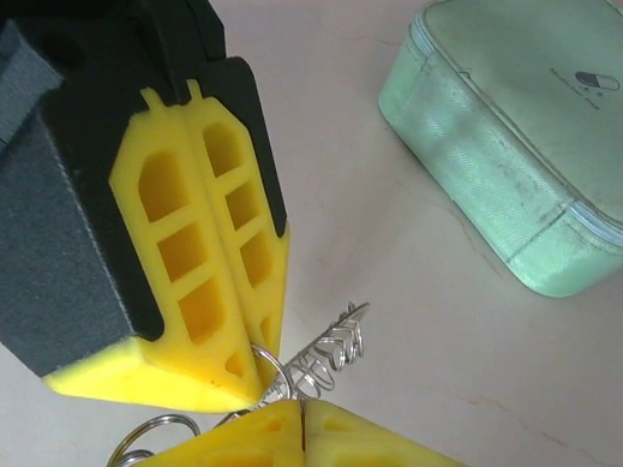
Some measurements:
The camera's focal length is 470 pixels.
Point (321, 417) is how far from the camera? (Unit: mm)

Point (321, 417) has a depth from the camera of 81mm.

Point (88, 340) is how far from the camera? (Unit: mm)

Point (88, 340) has a depth from the camera of 73mm.

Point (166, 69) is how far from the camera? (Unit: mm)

Point (166, 69) has a depth from the camera of 84mm.

